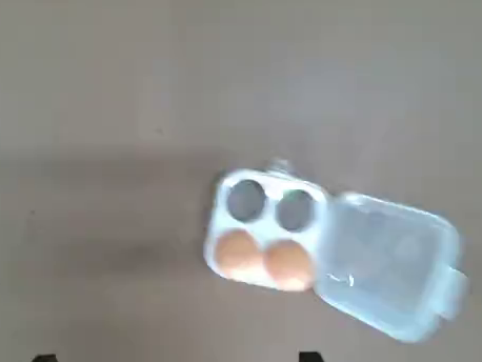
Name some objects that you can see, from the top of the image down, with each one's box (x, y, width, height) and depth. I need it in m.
1. clear plastic egg carton: [204, 162, 124, 128]; 0.375 m
2. brown egg: [215, 229, 47, 51]; 0.361 m
3. brown egg: [263, 240, 52, 51]; 0.361 m

